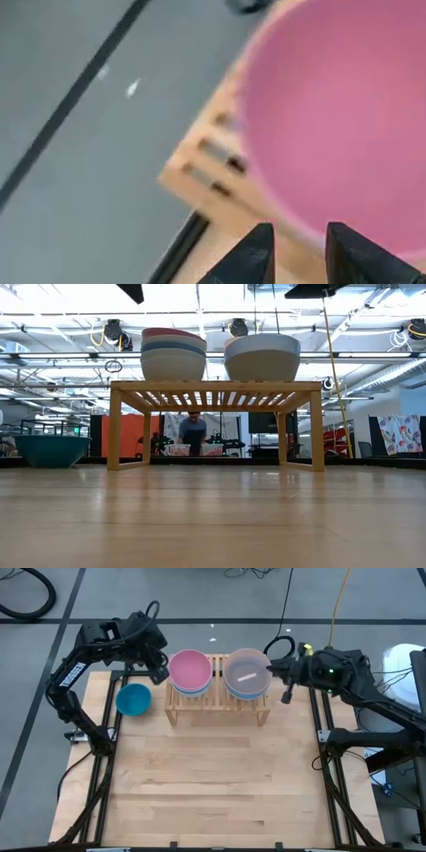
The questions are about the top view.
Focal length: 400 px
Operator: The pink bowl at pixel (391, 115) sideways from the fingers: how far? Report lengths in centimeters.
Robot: right 6.1cm
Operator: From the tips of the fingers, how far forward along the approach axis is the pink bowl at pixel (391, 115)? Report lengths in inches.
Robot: approx. 5.4in
